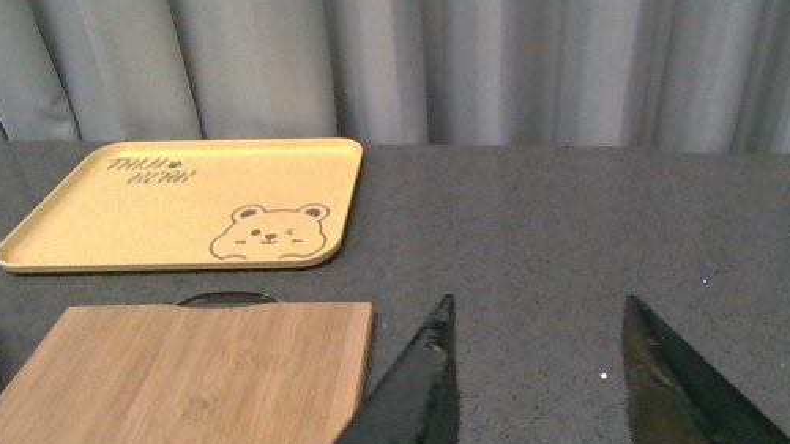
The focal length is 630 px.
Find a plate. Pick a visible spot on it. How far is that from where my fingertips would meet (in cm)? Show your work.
Where the fingertips would meet: at (523, 310), depth ≈ 10.0 cm
Plate: at (246, 202), depth ≈ 64.5 cm
Ahead = object depth - fingertip depth = 64.5 - 10.0 = 54.5 cm
Right of the fingertips ≈ -24.2 cm
Down from the fingertips ≈ 1.1 cm
Total distance = √(ahead² + right² + down²) = √(54.5² + (-24.2)² + 1.1²) = 59.6 cm
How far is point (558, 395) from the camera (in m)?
0.433
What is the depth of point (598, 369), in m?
0.452
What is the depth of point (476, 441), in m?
0.401
